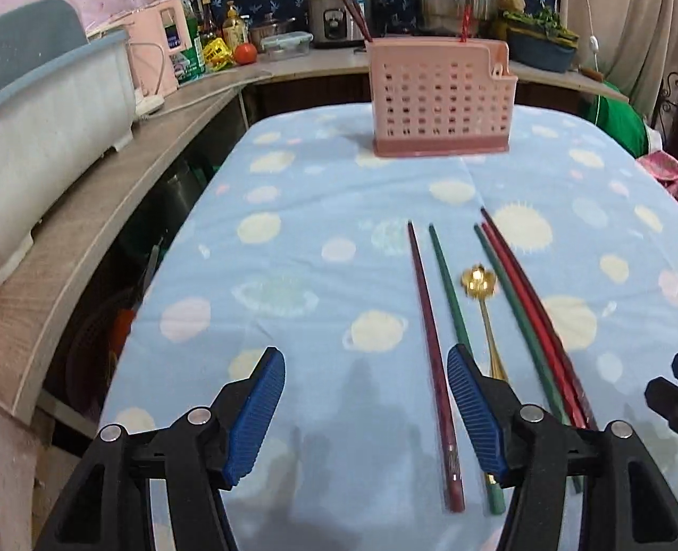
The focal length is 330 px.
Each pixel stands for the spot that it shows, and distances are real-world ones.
Estimate the distance that separates point (528,99) and point (508,294). Reply in plain English. Answer: Best guess: 856 millimeters.
between point (362,299) and point (595,429) which is further from camera
Reply in plain English. Answer: It's point (362,299).
How far off is point (273,365) from whoever took this picture? Reply in plain English. Answer: I'd estimate 110 millimeters.
So which is further, point (486,223) or point (528,99)? Reply in plain English. Answer: Point (528,99) is further.
Is it the case that point (508,294) is closer to the camera than point (261,504)? True or false? Answer: false
Let me check the distance from point (595,429) to point (362,299). Reply in plain English. Answer: Close to 193 millimeters.
Find the real distance, not the image one, between point (261,504) and point (486,223). Reply in plain English. Answer: It's about 289 millimeters.
